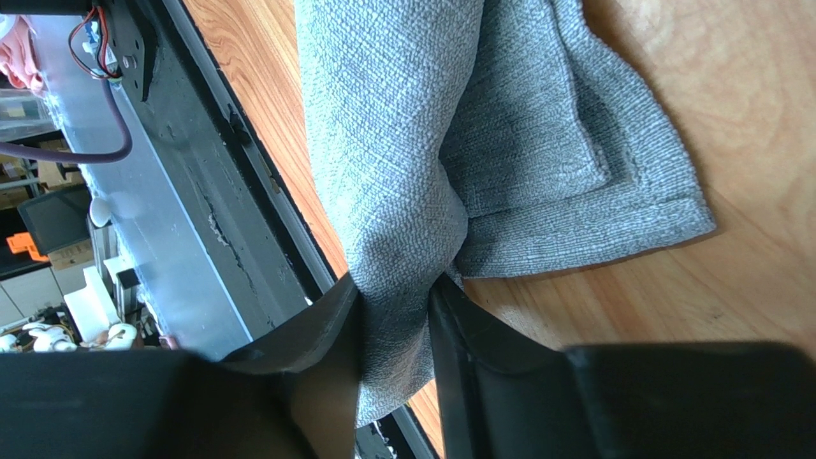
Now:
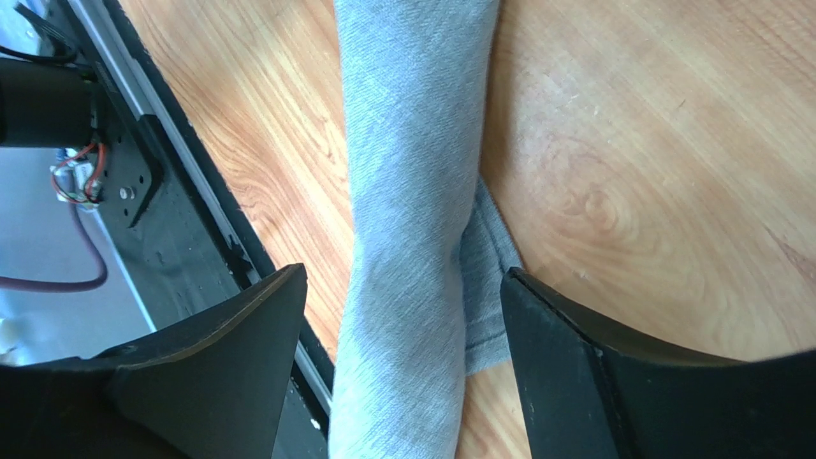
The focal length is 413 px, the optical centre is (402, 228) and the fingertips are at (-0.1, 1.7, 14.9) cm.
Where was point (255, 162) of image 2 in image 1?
[223, 8]
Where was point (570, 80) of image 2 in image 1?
out of view
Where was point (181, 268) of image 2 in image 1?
[189, 142]
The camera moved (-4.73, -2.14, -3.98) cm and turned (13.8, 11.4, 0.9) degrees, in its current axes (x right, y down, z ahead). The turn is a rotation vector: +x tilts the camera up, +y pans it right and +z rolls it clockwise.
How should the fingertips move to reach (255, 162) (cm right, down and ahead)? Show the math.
Same point in image 1: (223, 8)
Lens distortion: small
Corrected for the turn = (223, 8) rotated by (-13.8, -11.4, -0.9) degrees = (136, 110)
Disparity in x = 136 - 255 = -119 px
Pixels from centre = 136 - 402 = -266 px
Depth = (focal length * move right - pixels from centre * move ahead) / disparity = (413 * (-4.73) - (-266) * (-3.98)) / (-119) = (-1953.49 - 1058.68) / (-119) = -3012.17 / (-119) = 25.3 cm
Right of the camera = (x - centre x) * depth / focal length = (255 - 402) * 25.3 / 413 = -9.0 cm
Down from the camera = (y - centre y) * depth / focal length = (162 - 228) * 25.3 / 413 = -4.0 cm
Offset = (right, down, depth) - fingertips = (-9.0, -4.0, 25.3) - (-0.1, 1.7, 14.9) = (-8.9, -5.7, 10.4) cm
Between the fingers? no
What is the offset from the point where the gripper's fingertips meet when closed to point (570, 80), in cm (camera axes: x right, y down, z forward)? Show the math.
Same point in image 1: out of view, so can't triangulate
Depth by eye ~ 14.8 cm
Right of the camera = (x - centre x) * depth / focal length = (570 - 402) * 14.8 / 413 = 6.0 cm
Down from the camera = (y - centre y) * depth / focal length = (80 - 228) * 14.8 / 413 = -5.3 cm
Offset = (right, down, depth) - fingertips = (6.0, -5.3, 14.8) - (-0.1, 1.7, 14.9) = (6.1, -7.0, -0.1) cm
Between the fingers? no
